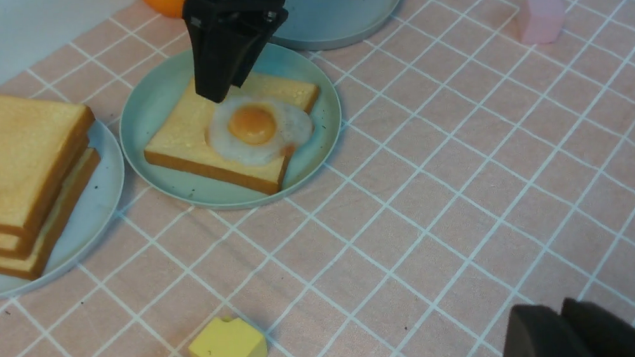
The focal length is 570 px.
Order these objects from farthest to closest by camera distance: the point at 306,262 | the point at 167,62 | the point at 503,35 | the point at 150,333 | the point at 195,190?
1. the point at 503,35
2. the point at 167,62
3. the point at 195,190
4. the point at 306,262
5. the point at 150,333

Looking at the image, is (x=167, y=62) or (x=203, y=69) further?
(x=167, y=62)

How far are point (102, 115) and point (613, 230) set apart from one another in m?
0.449

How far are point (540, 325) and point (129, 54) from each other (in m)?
0.547

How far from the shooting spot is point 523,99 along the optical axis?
0.536 metres

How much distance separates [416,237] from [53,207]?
283 millimetres

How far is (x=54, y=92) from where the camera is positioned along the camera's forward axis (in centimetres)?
54.7

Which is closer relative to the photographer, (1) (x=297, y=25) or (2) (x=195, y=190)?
(2) (x=195, y=190)

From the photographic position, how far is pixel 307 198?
0.474 meters

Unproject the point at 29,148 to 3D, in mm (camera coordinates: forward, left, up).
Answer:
(452, 222, 22)

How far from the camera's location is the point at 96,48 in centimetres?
58.1

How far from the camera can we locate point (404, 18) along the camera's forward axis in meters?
0.603

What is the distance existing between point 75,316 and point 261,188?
167 mm

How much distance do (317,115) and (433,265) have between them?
0.578 feet

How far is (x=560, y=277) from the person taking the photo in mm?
430

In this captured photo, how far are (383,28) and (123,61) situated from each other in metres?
0.260

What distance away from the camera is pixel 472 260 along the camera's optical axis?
43.8 centimetres

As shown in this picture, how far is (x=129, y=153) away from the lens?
19.19 inches

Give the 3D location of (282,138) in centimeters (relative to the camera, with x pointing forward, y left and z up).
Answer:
(47.9, 2.9, 3.3)

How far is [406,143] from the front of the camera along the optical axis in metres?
0.507

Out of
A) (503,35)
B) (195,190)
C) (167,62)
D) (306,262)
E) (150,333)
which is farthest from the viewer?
(503,35)

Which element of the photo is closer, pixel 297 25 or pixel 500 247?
pixel 500 247

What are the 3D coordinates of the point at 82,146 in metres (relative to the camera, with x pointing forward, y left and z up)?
(0.474, 0.191, 0.026)
